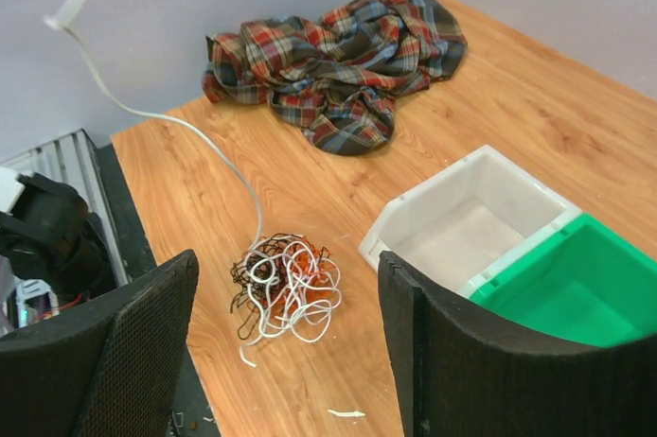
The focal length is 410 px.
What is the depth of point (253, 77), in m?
0.626
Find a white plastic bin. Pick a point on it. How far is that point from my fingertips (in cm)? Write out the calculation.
Where the fingertips would meet: at (288, 261), depth ≈ 14.9 cm
White plastic bin: at (480, 214), depth ≈ 48.7 cm
Forward = object depth - fingertip depth = 48.7 - 14.9 = 33.8 cm
Right of the fingertips ≈ 21.7 cm
Down from the fingertips ≈ -1.2 cm
Straight-line distance = √(forward² + right² + down²) = √(33.8² + 21.7² + (-1.2)²) = 40.2 cm
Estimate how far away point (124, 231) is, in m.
0.572
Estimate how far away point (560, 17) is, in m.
0.635
